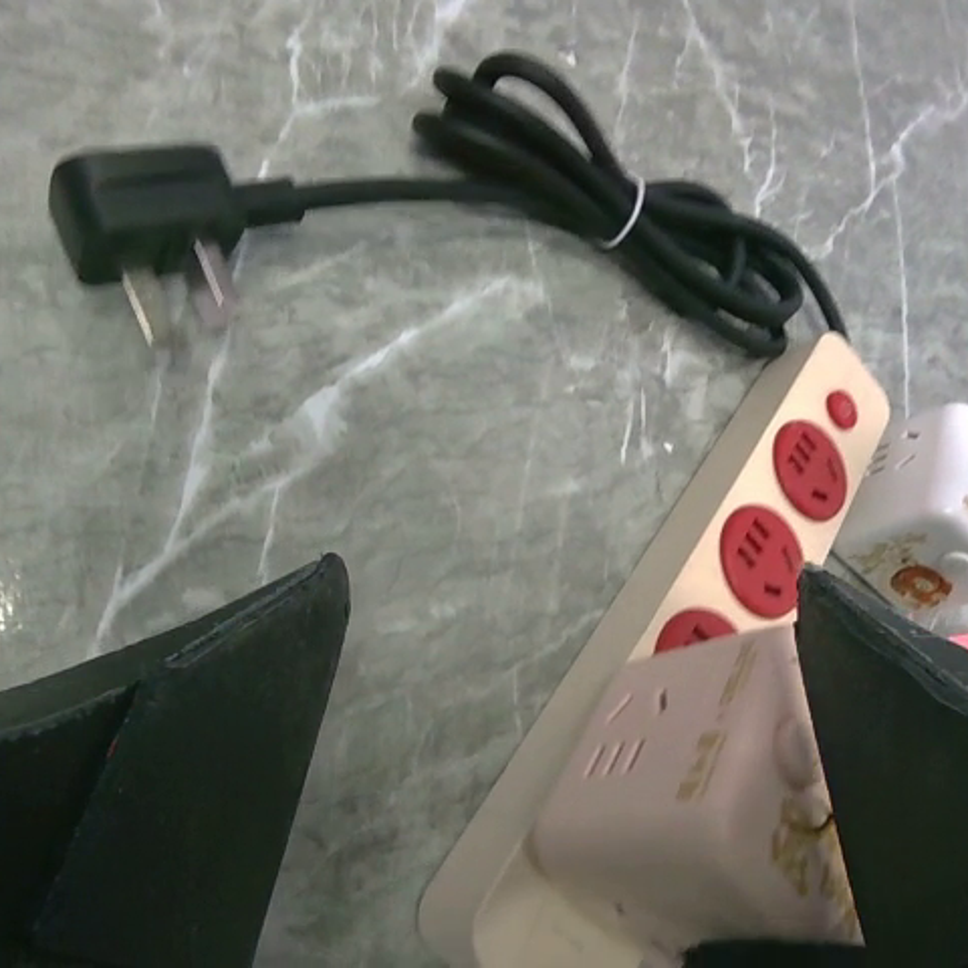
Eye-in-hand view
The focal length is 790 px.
If this photo were flipped left-to-right, on which side would the white cube socket seen at (936, 533) appear, right or left?
left
Which way should the camera pan to push the white cube socket seen at (936, 533) out of the frame as quickly as possible: right or left?
left
Because of the beige power strip seen at (761, 509), which side of the frame is the risky lane, right or left?
right
